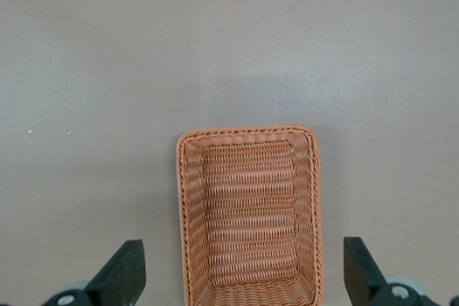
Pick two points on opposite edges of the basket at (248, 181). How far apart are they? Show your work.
Real size ≈ 24.3 cm
Edge pixels: (181, 227), (319, 219)
Size in the image = sqrt((319 - 181)^2 + (227 - 219)^2) = 138 px
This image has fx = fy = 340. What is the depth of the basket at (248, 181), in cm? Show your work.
Distance from the camera = focal length * real size / size in the image = 340 * 24.3 / 138 = 59.9 cm
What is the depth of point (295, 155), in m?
0.64
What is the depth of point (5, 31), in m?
0.63
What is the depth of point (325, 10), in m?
0.64
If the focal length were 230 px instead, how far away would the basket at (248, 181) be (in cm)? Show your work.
Distance from the camera = focal length * real size / size in the image = 230 * 24.3 / 138 = 40.5 cm
